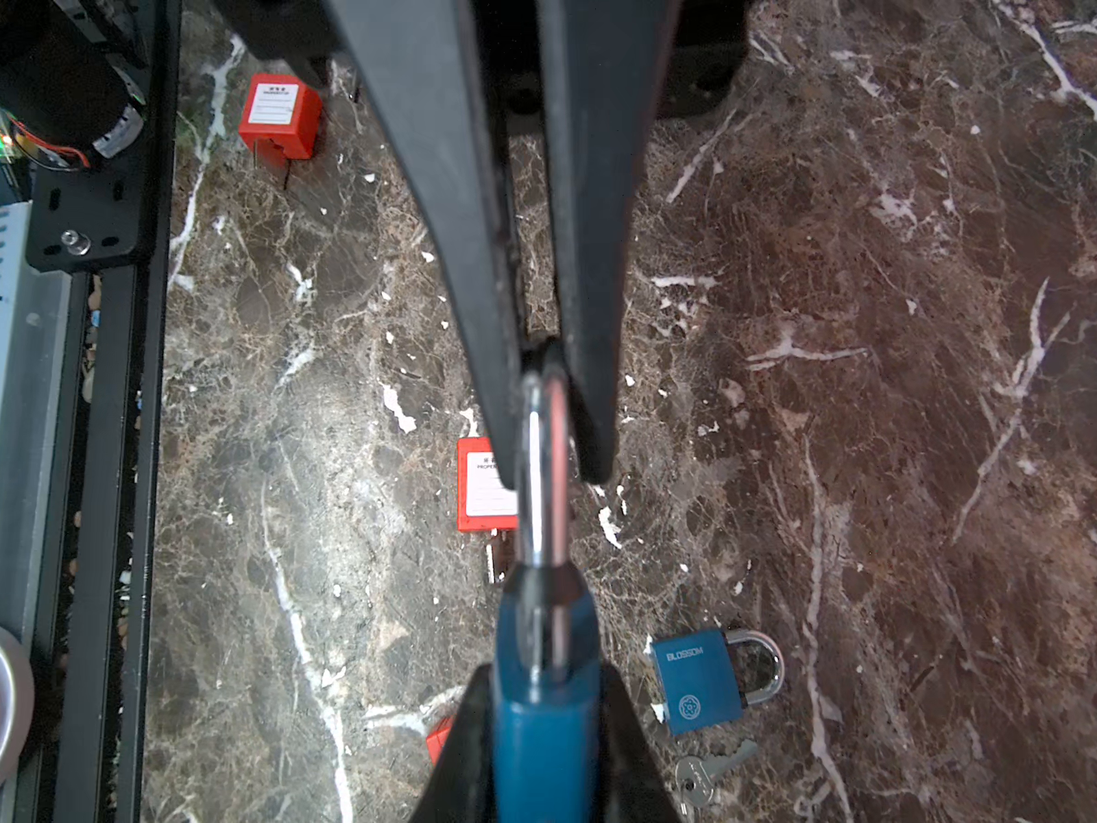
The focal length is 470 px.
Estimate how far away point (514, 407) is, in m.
0.066
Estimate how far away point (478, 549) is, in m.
0.250
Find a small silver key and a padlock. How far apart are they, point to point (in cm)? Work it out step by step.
Small silver key: pixel (697, 773), depth ≈ 22.2 cm
Padlock: pixel (706, 701), depth ≈ 21.8 cm
Gap in the image plane ≈ 3.5 cm
Depth gap = 22.2 - 21.8 = 0.4 cm
Total distance = √(gap in the image plane² + depth gap²) = √(3.5² + 0.4²) = 3.5 cm
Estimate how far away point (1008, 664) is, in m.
0.232
